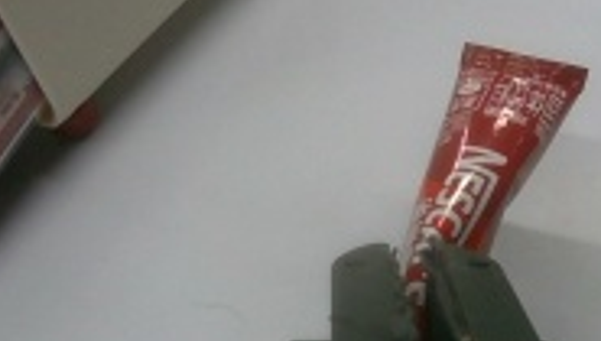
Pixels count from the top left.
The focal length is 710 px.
1. Give the depth of the sachet @ [492, 147] relative to the camera.
(a) 11 in
(b) 22 in
(c) 5 in
(d) 2 in
(c)
2. Not the pixel distance, the real one: how far is pixel [79, 99] from pixel [466, 189]? A rough figure will do.
5 in.
3. Which is at less depth: pixel [79, 99] or pixel [579, 297]?
(a) pixel [79, 99]
(b) pixel [579, 297]
(b)
4. Range to pixel [251, 189]?
(a) 2 in
(b) 8 in
(c) 1 in
(d) 4 in
(b)
5. Is pixel [27, 4] further away from the camera than pixel [466, 189]?
(a) No
(b) Yes
(b)
